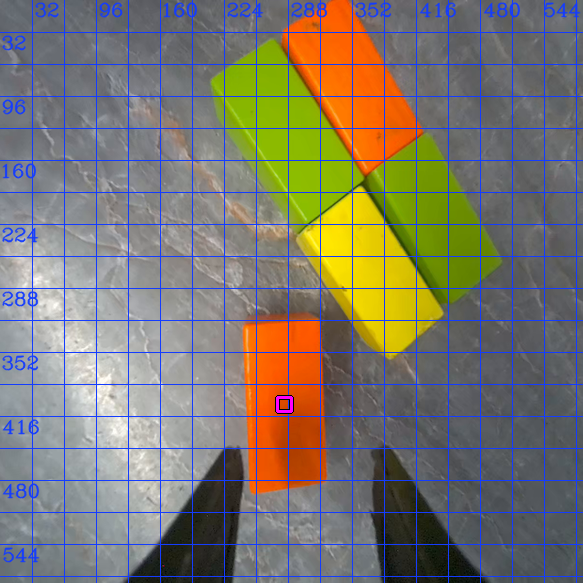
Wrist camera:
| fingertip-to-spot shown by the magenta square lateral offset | Left by 0.7 cm. |
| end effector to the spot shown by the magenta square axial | 3.0 cm. |
